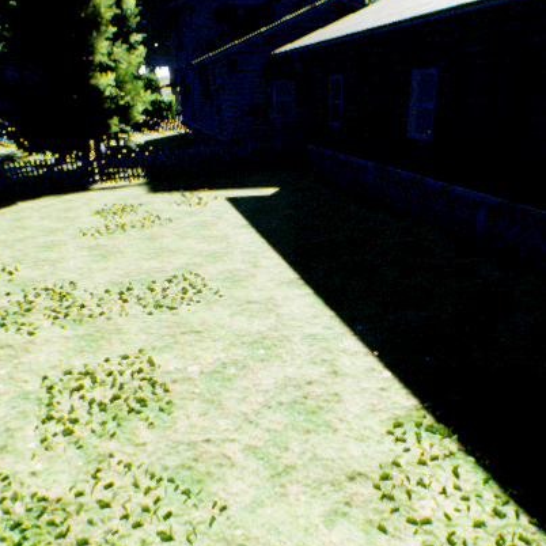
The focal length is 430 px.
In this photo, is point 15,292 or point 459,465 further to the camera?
point 15,292

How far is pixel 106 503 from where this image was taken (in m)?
3.91

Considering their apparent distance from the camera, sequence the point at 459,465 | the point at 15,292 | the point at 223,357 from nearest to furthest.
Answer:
the point at 459,465 → the point at 223,357 → the point at 15,292

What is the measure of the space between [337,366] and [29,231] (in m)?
10.7

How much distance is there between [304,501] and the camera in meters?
3.92

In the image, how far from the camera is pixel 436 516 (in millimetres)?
3746

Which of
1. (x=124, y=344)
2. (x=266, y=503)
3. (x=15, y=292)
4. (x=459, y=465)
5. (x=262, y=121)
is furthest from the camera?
(x=262, y=121)

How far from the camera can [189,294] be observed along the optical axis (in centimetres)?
813

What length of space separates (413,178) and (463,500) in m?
9.13

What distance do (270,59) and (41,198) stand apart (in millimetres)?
11546

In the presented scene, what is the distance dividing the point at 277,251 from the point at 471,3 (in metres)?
5.65

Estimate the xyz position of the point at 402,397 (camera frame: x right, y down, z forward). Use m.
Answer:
(1.55, 1.50, 5.21)

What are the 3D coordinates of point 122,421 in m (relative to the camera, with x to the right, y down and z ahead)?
(-1.74, 1.73, 4.90)

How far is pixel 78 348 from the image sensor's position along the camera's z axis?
21.4 feet

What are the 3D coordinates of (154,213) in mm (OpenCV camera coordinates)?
(-3767, -1829, 13662)

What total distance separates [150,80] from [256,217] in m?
51.4

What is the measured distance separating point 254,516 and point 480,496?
6.68 ft

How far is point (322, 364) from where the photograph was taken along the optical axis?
5.88 m

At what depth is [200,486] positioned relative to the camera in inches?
162

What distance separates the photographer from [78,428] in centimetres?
492

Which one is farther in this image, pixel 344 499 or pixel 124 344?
pixel 124 344

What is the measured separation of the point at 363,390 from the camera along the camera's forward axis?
17.5ft

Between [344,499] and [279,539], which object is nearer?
[279,539]
